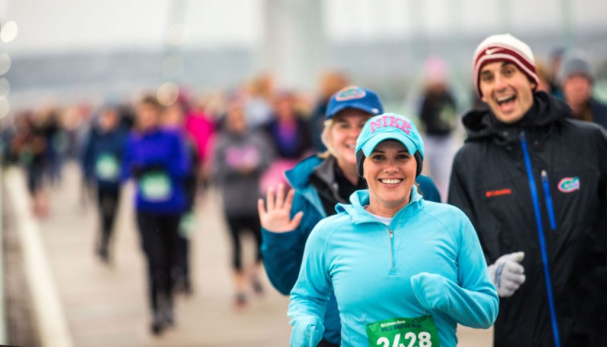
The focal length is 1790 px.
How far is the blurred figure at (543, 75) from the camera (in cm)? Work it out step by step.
Edge pixels: (539, 58), (541, 90)
Actual size ≈ 24.0 cm
Size in the image = sqrt((541 - 539)^2 + (90 - 58)^2) = 32 px
Depth = focal length * actual size / size in the image = 1790 * 24.0 / 32 = 1342.5 cm
